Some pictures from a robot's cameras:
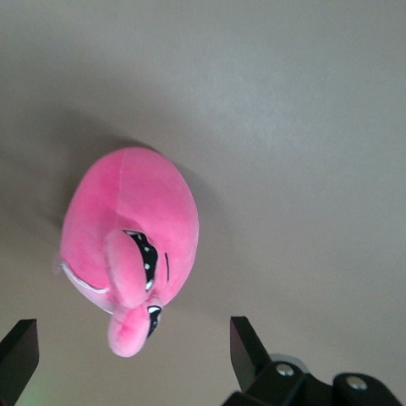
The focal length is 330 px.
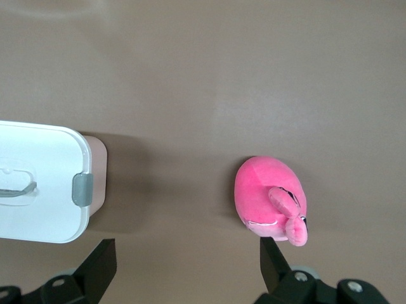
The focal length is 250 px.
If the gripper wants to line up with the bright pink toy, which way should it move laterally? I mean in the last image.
Right.
